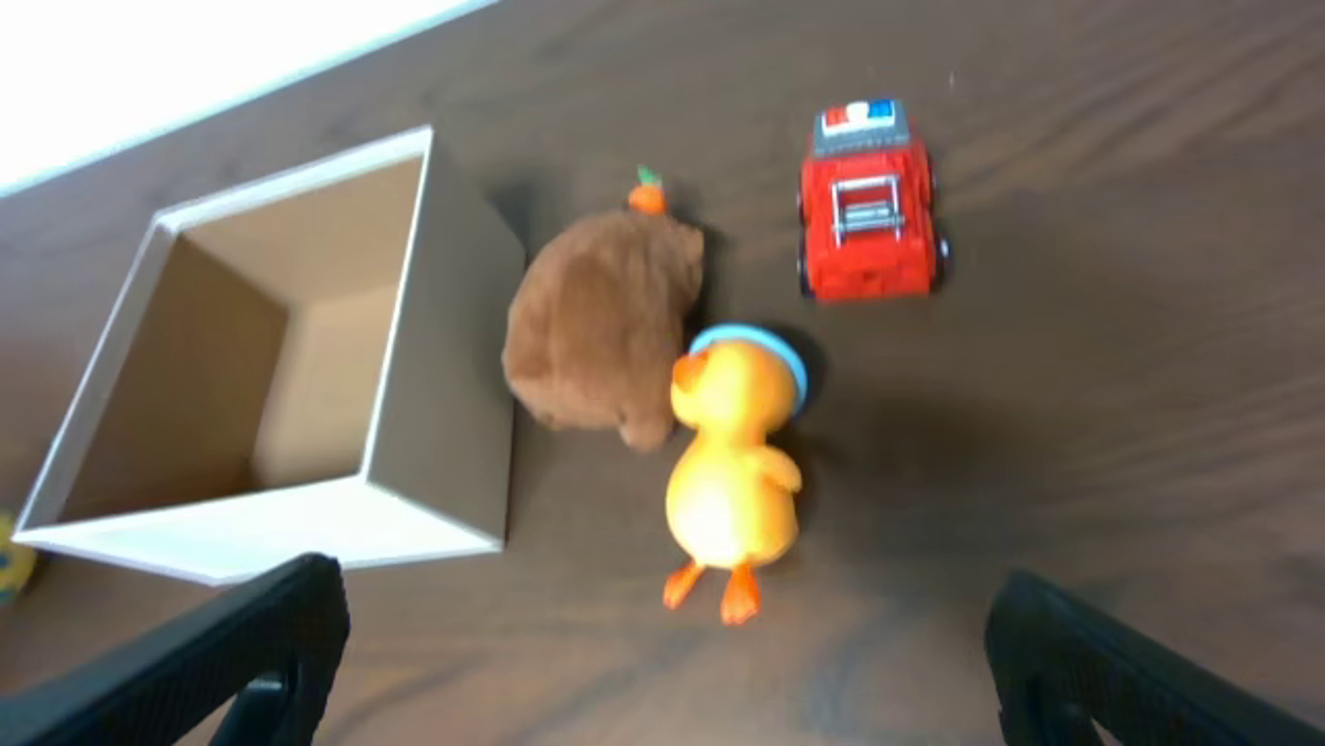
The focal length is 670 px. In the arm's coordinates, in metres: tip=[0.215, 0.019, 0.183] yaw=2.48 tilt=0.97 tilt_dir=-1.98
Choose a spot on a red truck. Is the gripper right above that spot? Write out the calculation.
Red truck: pixel (872, 245)
Where the gripper would land: (828, 692)
Gap right in the image ≈ 0.043 m
Gap up in the image ≈ 0.166 m
Image right, in the arm's axes = (cos(yaw), sin(yaw)) = (cos(2.48), sin(2.48)) = (-0.789, 0.614)
Image up, in the arm's axes = (-sin(yaw), cos(yaw)) = (-0.614, -0.789)
Move = gap right × image right + gap up × image up = 0.043 × (-0.789, 0.614) + 0.166 × (-0.614, -0.789) = (-0.136, -0.105) m
New position = tip + move = (0.215, 0.019) + (-0.136, -0.105) = (0.079, -0.086) m
Length of the move = √((-0.136)² + (-0.105)²) = 0.172 m
Lined up (within 0.02 m)? 0.172 ≥ 0.02, so no
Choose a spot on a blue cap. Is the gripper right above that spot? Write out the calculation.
Blue cap: pixel (729, 332)
Where the gripper would land: (828, 692)
Gap right in the image ≈ -0.020 m
Gap up in the image ≈ 0.138 m
Image right, in the arm's axes = (cos(yaw), sin(yaw)) = (cos(2.48), sin(2.48)) = (-0.789, 0.614)
Image up, in the arm's axes = (-sin(yaw), cos(yaw)) = (-0.614, -0.789)
Move = gap right × image right + gap up × image up = -0.020 × (-0.789, 0.614) + 0.138 × (-0.614, -0.789) = (-0.069, -0.121) m
New position = tip + move = (0.215, 0.019) + (-0.069, -0.121) = (0.146, -0.102) m
Length of the move = √((-0.069)² + (-0.121)²) = 0.139 m
Lined up (within 0.02 m)? 0.139 ≥ 0.02, so no
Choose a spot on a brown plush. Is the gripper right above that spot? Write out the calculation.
Brown plush: pixel (609, 289)
Where the gripper would land: (828, 692)
Gap right in the image ≈ -0.064 m
Gap up in the image ≈ 0.150 m
Image right, in the arm's axes = (cos(yaw), sin(yaw)) = (cos(2.48), sin(2.48)) = (-0.789, 0.614)
Image up, in the arm's axes = (-sin(yaw), cos(yaw)) = (-0.614, -0.789)
Move = gap right × image right + gap up × image up = -0.064 × (-0.789, 0.614) + 0.150 × (-0.614, -0.789) = (-0.042, -0.158) m
New position = tip + move = (0.215, 0.019) + (-0.042, -0.158) = (0.173, -0.139) m
Length of the move = √((-0.042)² + (-0.158)²) = 0.163 m
Lined up (within 0.02 m)? 0.163 ≥ 0.02, so no
